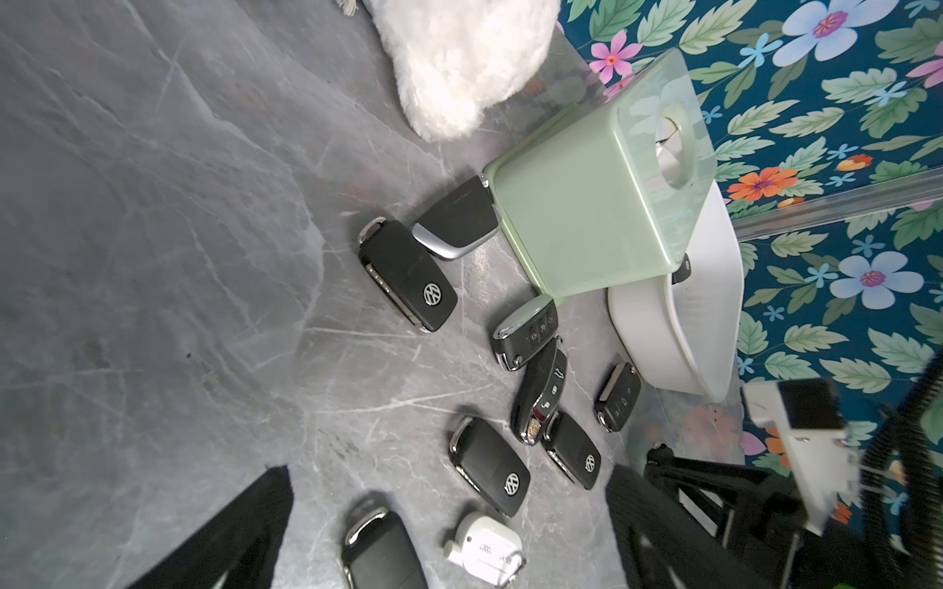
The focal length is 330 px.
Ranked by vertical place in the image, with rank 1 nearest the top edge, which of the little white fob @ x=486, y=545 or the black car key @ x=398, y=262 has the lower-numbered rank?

the black car key

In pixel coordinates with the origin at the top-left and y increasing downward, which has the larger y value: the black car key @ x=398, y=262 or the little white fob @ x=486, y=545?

the little white fob

